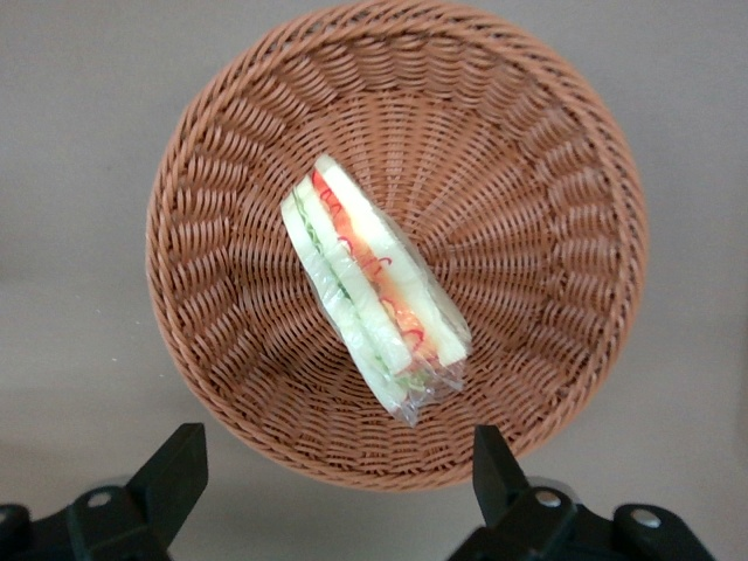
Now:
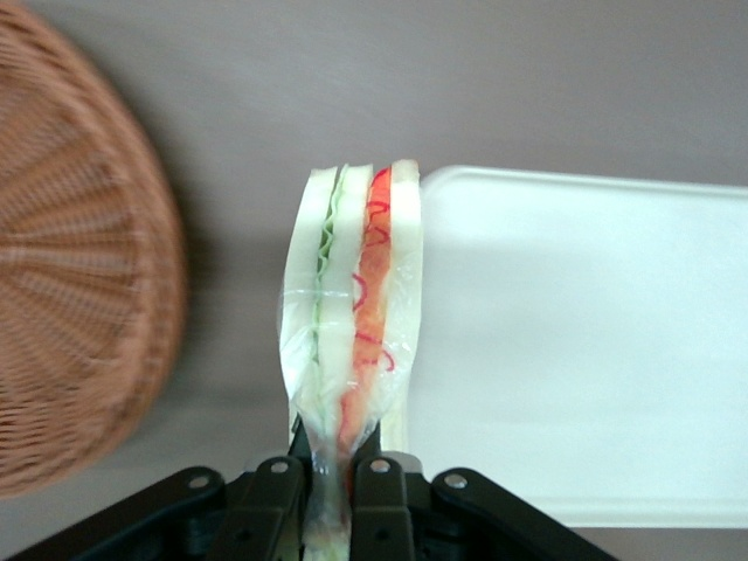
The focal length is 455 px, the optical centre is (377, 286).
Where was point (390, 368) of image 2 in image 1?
moved
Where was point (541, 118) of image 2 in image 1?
out of view
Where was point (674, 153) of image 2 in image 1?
out of view
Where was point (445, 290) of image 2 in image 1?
out of view
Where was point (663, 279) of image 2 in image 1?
out of view
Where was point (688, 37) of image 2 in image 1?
out of view
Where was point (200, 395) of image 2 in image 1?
hidden
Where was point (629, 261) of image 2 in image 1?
out of view
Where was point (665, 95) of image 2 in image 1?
out of view
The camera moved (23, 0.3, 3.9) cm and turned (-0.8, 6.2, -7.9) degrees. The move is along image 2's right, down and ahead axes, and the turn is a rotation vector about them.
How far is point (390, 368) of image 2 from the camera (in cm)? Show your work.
Same point in image 1: it moved, so can't triangulate
Estimated depth ~ 13.4 cm
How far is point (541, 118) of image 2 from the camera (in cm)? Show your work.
Same point in image 1: out of view, so can't triangulate
Estimated depth ~ 28.4 cm
